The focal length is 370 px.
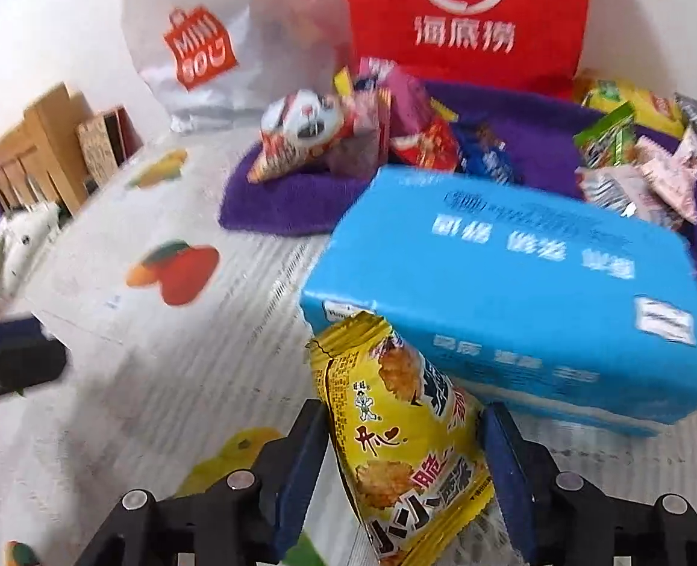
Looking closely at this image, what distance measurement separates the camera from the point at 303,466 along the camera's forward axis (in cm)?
8.3

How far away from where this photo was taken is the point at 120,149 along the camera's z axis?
0.665 meters

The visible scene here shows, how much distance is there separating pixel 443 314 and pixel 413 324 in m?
0.010

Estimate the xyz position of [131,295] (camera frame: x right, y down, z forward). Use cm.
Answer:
(-15.5, 0.5, 23.1)

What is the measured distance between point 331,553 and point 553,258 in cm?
13.8

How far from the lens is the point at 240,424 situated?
0.516 ft

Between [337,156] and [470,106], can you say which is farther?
[470,106]

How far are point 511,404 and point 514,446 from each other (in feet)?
0.197

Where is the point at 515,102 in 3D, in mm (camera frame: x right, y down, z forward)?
(150, -175, 295)

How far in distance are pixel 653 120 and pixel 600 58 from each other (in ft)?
0.416

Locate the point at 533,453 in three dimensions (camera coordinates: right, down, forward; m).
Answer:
(0.043, 0.040, 0.073)

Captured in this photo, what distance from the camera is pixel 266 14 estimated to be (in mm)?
293

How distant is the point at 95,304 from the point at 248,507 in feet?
0.791

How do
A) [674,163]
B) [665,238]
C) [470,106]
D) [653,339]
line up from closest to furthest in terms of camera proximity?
[653,339] → [665,238] → [674,163] → [470,106]

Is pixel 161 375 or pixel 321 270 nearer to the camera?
pixel 321 270

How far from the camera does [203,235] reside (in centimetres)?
25.9

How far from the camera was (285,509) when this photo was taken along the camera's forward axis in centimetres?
6.7

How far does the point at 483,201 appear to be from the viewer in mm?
140

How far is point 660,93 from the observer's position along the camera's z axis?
0.979ft

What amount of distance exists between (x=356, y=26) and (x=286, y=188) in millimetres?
230

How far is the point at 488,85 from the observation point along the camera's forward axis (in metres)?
0.306

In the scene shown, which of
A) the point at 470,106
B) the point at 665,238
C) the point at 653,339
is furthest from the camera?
the point at 470,106

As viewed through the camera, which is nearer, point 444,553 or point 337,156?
point 444,553
